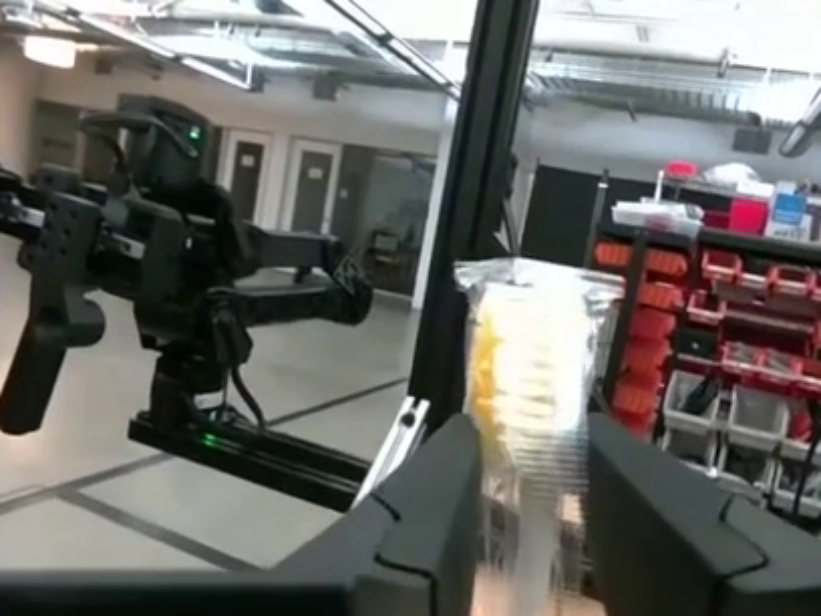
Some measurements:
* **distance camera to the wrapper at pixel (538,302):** 10.9 centimetres
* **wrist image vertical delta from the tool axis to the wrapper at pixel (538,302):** Up by 2.1 centimetres
